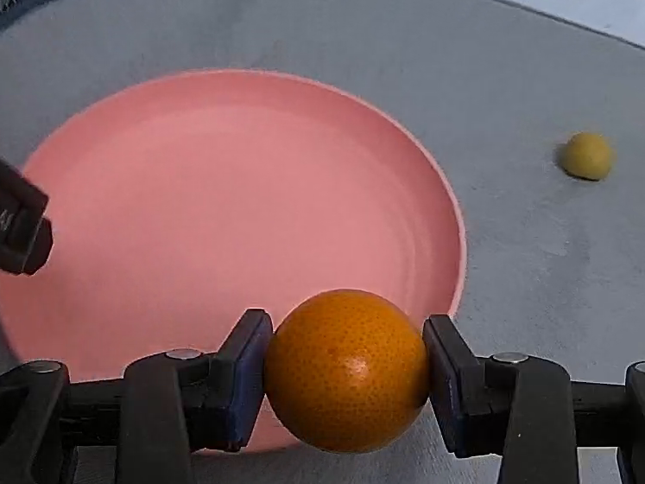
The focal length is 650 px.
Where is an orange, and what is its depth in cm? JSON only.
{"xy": [347, 369], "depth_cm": 11.7}
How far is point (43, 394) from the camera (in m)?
0.081
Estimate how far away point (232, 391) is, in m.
0.098
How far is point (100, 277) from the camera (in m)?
0.259
